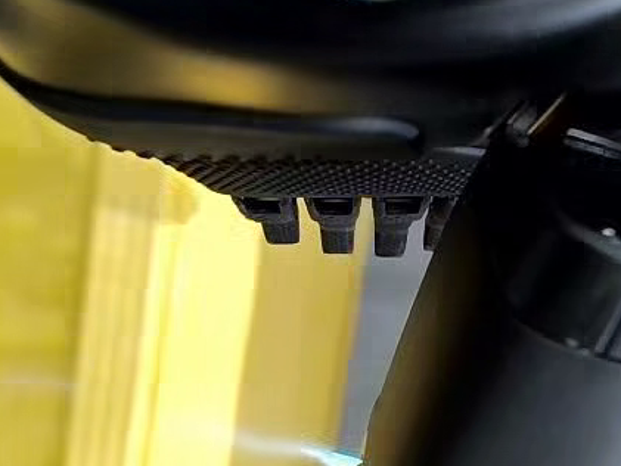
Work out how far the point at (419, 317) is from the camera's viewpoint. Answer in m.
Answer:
Roughly 0.073 m from the viewpoint.
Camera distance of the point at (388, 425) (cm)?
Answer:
Its depth is about 8.2 cm.
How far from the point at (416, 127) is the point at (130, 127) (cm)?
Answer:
It comes to 4.2 cm.
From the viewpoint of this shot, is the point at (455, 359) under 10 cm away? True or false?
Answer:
True
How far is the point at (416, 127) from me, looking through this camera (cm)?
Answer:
Around 6.3 cm.
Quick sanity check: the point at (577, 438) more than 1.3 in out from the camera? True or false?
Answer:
True
